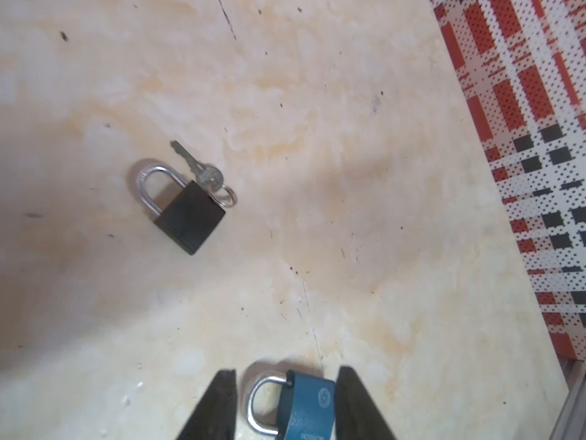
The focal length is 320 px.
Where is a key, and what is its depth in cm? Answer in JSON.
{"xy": [210, 178], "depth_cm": 20.5}
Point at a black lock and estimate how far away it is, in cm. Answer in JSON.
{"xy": [188, 219], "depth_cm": 18.4}
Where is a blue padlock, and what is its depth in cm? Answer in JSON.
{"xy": [304, 421], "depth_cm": 19.2}
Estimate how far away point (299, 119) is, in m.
0.263
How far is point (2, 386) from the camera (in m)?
0.136
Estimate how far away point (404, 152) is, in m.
0.333
